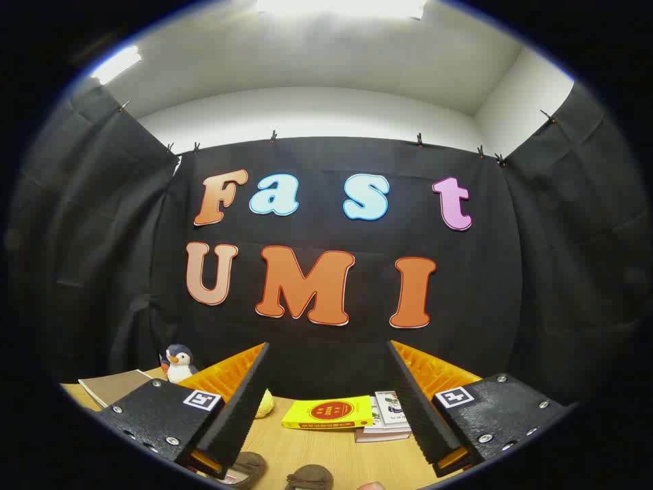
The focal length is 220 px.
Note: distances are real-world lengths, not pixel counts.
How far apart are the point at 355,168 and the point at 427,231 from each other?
479 millimetres

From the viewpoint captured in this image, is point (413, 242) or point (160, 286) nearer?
point (413, 242)

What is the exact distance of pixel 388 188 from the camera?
947mm

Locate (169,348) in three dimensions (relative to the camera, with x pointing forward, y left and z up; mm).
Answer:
(580, 577, -421)

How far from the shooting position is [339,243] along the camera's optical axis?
2.918 ft

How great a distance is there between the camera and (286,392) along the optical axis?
72.7 cm

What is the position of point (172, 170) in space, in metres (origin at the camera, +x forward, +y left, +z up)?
(1.320, 1.174, 0.666)

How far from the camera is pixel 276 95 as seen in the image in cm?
189.4

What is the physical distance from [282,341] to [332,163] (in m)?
0.960

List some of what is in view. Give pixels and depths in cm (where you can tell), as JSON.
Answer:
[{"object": "penguin plush", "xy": [179, 363], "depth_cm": 56.1}, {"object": "wooden table", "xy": [324, 452]}, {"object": "tan notebook", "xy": [112, 386]}, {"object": "yellow book", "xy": [327, 412], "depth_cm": 49.2}]

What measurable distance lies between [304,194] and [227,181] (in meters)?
0.501

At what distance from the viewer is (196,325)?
900 millimetres

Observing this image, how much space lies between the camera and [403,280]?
2.692ft

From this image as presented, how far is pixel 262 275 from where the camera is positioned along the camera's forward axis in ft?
2.941

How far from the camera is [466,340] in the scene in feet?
2.299

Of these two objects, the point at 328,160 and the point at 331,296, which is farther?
the point at 328,160

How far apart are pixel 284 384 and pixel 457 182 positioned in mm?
1304

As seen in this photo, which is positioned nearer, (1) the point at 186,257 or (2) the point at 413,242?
(2) the point at 413,242
